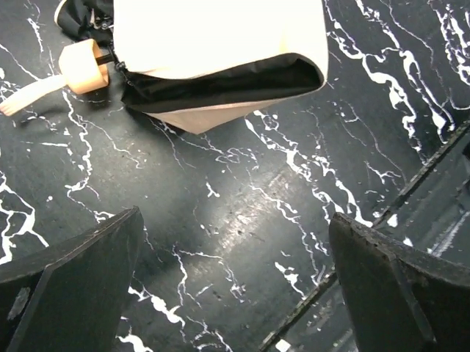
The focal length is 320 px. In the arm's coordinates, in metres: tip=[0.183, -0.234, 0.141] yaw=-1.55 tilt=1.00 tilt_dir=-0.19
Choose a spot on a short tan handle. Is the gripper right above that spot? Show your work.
Short tan handle: pixel (32, 92)
Where the gripper would land: (190, 212)
Offset right in the picture ≈ -0.113 m
Offset up in the picture ≈ 0.082 m
Picture right, in the arm's axes = (cos(yaw), sin(yaw)) = (cos(-1.55), sin(-1.55)) = (0.021, -1.000)
Picture up, in the arm's axes = (-sin(yaw), cos(yaw)) = (1.000, 0.021)
Move = offset right × picture right + offset up × picture up = -0.113 × (0.021, -1.000) + 0.082 × (1.000, 0.021) = (0.080, 0.115) m
Target = tip + move = (0.183, -0.234) + (0.080, 0.115) = (0.263, -0.119) m
Length of the move = √(0.080² + 0.115²) = 0.140 m
Lined up (within 0.02 m)? 0.140 ≥ 0.02, so no
